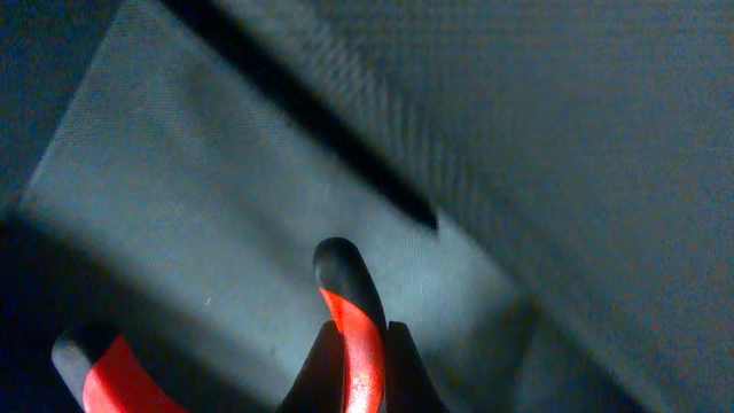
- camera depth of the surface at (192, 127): 113 mm
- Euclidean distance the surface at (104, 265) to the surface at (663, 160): 189 mm
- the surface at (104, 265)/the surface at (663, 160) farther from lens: the surface at (104, 265)
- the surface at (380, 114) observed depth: 106 mm
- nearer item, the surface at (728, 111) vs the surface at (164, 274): the surface at (728, 111)
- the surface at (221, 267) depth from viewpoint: 134 mm
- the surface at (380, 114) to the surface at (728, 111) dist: 92 mm
